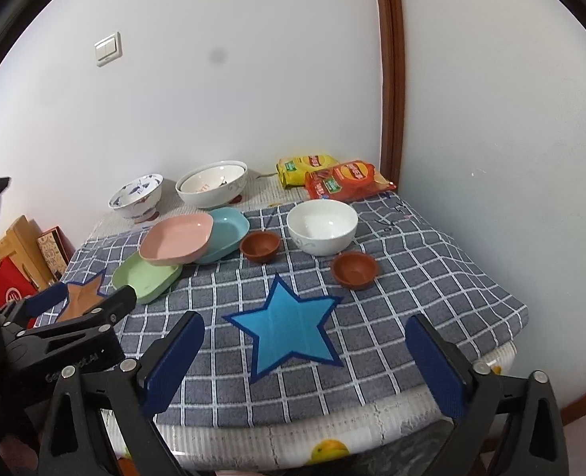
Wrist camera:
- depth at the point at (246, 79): 56.0 centimeters
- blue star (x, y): (286, 326)
